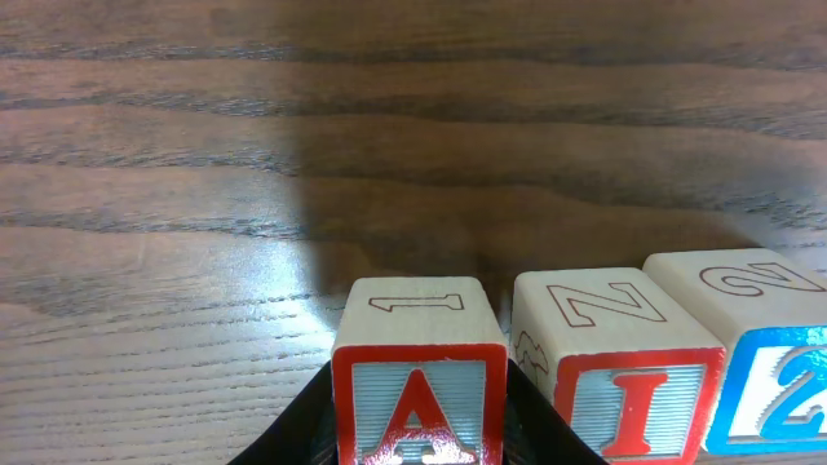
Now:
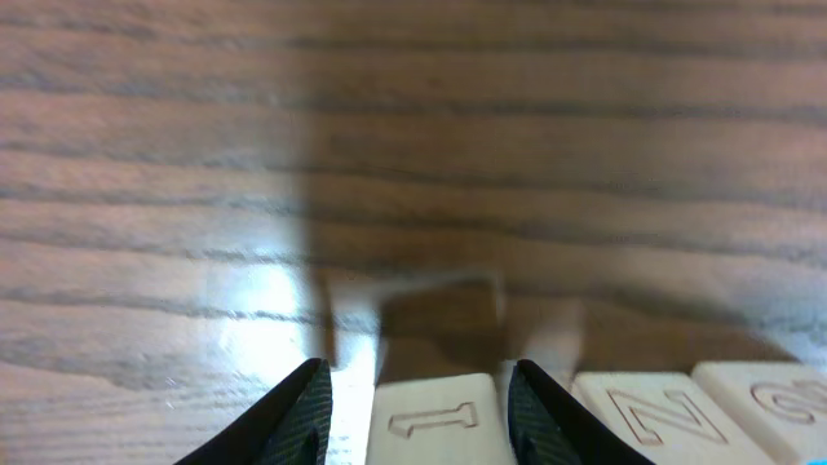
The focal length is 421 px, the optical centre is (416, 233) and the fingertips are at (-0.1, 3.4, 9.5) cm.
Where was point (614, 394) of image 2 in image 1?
[554, 288]
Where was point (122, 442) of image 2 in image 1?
[56, 372]
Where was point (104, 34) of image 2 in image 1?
out of view
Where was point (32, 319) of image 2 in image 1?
out of view
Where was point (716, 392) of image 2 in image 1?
[664, 278]
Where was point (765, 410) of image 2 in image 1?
[712, 289]
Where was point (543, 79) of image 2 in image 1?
out of view
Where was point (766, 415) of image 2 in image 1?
[713, 294]
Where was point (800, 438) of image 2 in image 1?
[743, 311]
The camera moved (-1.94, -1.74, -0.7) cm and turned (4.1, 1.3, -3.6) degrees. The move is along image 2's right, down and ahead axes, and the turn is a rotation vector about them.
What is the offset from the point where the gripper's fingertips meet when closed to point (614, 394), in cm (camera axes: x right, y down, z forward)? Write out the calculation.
In image 1: (554, 288)
Lens distortion: small
Without the rotation = (554, 288) rotated by (-4.1, -1.3, 3.6) degrees = (540, 327)
Shift in x = 540 - 614 = -74 px
Pixels from centre = 540 - 416 = 124 px
Depth = (focal length · move right - pixels from centre · move ahead) / shift = (421 · (-1.94) - 124 · (-0.7)) / (-74) = (-816.74 - (-86.8)) / (-74) = -729.94 / (-74) = 9.9 cm
Right of the camera = (x - centre x) · depth / focal length = (614 - 416) · 9.9 / 421 = 4.7 cm
Down from the camera = (y - centre y) · depth / focal length = (394 - 233) · 9.9 / 421 = 3.8 cm
From the fingertips = (right, down, depth) - fingertips = (4.7, 3.8, 9.9) - (-0.1, 3.4, 9.5) = (4.8, 0.4, 0.4) cm
Between the fingers? maybe
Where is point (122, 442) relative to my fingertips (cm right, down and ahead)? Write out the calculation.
In image 1: (56, 372)
Lens distortion: small
Without the rotation = (56, 372) rotated by (-4.1, -1.3, 3.6) degrees = (20, 385)
Shift in x = 20 - 122 = -102 px
Pixels from centre = 20 - 416 = -396 px
Depth = (focal length · move right - pixels from centre · move ahead) / shift = (421 · (-1.94) - (-396) · (-0.7)) / (-102) = (-816.74 - 277.2) / (-102) = -1093.94 / (-102) = 10.7 cm
Right of the camera ≈ -7.6 cm
Down from the camera ≈ 5.4 cm
From the fingertips = (right, down, depth) - fingertips = (-7.6, 5.4, 10.7) - (-0.1, 3.4, 9.5) = (-7.5, 2.0, 1.2) cm
Between the fingers? no
